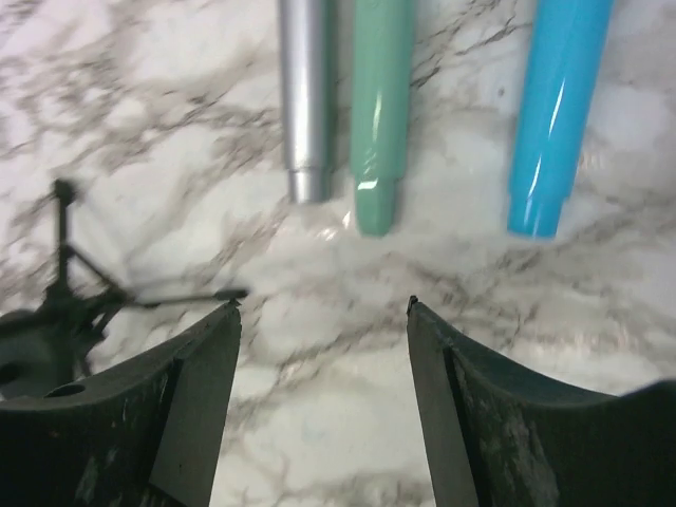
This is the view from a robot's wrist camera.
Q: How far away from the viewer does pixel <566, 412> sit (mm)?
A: The depth is 46 mm.
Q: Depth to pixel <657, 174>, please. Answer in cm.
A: 21.0 cm, roughly.
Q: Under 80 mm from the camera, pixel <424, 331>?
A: No.
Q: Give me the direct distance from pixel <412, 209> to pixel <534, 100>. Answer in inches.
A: About 3.5 in apart.
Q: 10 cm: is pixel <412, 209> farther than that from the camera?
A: Yes.
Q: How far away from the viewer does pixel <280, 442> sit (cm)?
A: I'd estimate 31.7 cm.
